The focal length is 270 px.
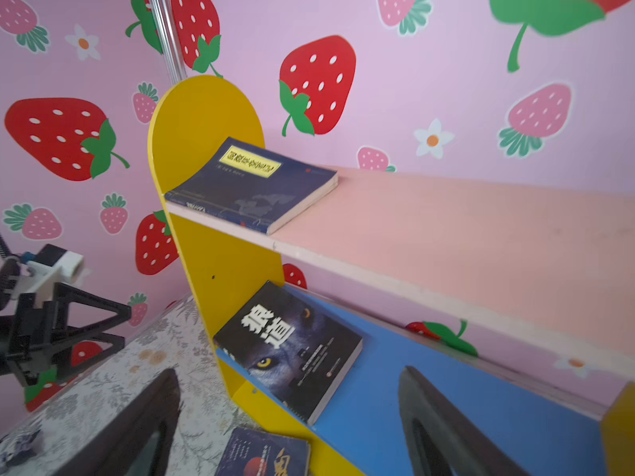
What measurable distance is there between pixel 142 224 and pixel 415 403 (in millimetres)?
801

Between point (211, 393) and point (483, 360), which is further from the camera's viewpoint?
point (483, 360)

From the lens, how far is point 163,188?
0.32 metres

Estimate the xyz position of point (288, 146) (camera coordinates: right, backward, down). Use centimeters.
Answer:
(-7.5, -64.3, -21.0)

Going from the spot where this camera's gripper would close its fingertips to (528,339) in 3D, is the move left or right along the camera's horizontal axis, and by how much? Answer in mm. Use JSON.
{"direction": "right", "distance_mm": 120}

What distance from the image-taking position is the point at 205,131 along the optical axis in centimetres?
35.4

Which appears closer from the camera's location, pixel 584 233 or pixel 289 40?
pixel 584 233

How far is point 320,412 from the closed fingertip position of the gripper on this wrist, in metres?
0.32

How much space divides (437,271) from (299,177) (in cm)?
18.6

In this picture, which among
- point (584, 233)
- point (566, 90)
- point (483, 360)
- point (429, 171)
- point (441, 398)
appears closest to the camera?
point (441, 398)

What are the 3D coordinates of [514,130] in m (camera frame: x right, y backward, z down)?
(0.290, -0.431, -0.151)

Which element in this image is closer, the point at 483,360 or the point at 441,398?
the point at 441,398

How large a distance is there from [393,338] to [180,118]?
0.45 meters

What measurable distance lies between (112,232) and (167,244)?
0.16 m

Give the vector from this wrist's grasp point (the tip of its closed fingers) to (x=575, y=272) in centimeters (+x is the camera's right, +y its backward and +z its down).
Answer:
(16.7, -8.7, -2.9)

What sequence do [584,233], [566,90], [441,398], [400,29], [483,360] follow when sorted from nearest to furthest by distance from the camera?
1. [441,398]
2. [584,233]
3. [566,90]
4. [400,29]
5. [483,360]

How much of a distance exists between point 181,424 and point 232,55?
754 millimetres

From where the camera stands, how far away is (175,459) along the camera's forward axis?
1.469ft

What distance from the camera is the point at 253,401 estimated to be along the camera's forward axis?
51.7cm

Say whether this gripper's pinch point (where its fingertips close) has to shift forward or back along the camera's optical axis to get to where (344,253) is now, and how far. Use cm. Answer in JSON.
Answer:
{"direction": "forward", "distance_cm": 11.3}

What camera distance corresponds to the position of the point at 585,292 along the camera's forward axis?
0.17 meters

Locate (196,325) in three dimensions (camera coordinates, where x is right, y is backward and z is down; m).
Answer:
(-0.333, -0.701, 0.223)

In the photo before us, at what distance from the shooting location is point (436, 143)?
489 millimetres

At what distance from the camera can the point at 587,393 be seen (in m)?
0.54

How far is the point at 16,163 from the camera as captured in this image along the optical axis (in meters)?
0.46

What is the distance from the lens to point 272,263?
0.54 meters

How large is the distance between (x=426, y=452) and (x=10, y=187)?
0.75 m
